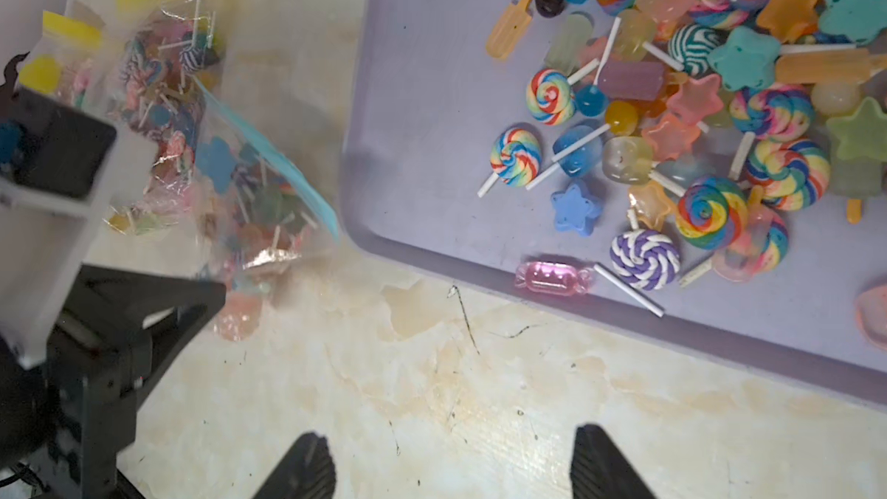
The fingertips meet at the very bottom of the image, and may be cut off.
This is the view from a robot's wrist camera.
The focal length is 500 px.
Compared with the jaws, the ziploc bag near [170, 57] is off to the left.
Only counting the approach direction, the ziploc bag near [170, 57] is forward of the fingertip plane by 34.4 centimeters.
